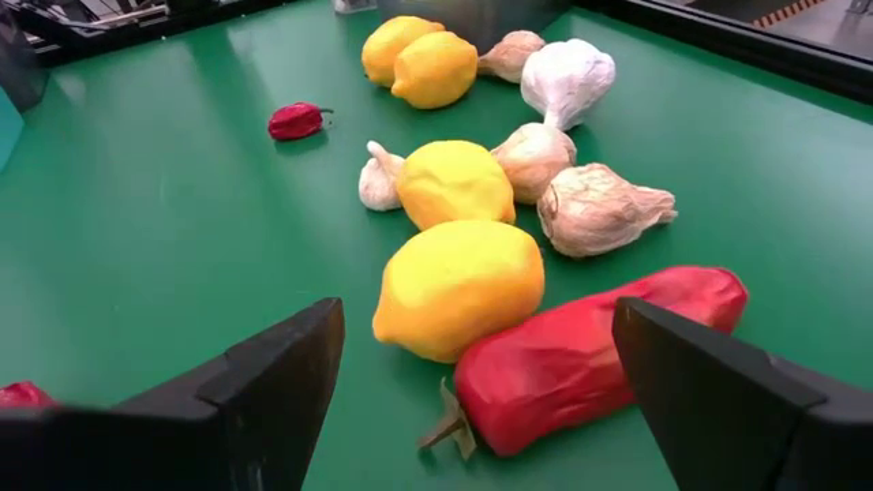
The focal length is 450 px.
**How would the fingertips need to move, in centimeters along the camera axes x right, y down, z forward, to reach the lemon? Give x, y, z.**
(-0.2, -0.2, 5.1)

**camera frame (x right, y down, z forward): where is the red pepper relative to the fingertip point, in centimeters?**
(4.4, 2.0, 4.1)

